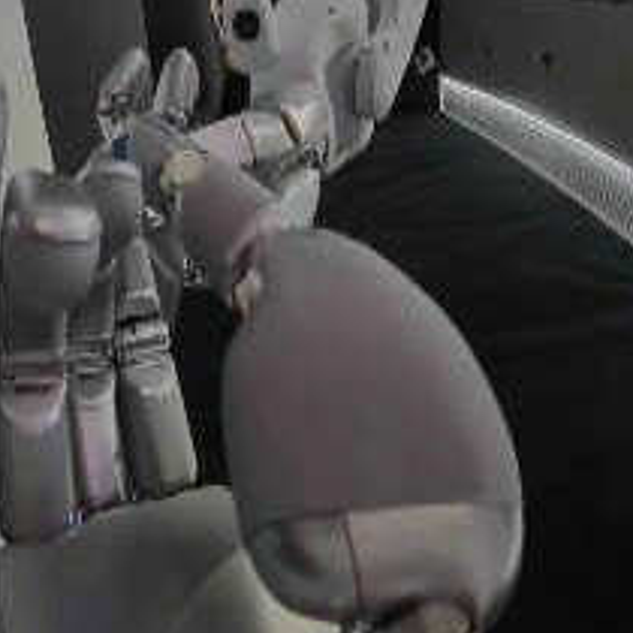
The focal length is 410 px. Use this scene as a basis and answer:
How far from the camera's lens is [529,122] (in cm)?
248.2

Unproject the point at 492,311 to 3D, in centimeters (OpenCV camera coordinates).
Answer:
(64.9, -0.2, 146.1)

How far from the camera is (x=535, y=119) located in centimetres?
239.7

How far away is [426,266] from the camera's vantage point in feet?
5.62

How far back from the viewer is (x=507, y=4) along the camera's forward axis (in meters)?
2.32

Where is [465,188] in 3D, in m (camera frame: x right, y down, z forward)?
(0.904, -0.575, 2.340)

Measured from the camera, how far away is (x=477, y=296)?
5.042ft

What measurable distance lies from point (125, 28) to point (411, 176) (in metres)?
2.29

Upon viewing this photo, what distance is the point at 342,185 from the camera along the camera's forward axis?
97.20 inches

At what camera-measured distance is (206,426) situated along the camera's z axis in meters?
1.15

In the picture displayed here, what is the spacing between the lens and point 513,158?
2745 mm

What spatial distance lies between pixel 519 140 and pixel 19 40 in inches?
119.62

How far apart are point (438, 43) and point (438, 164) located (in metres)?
1.30

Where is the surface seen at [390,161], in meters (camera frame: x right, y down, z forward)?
(0.539, -0.845, 2.777)

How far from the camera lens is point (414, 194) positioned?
230.8 centimetres
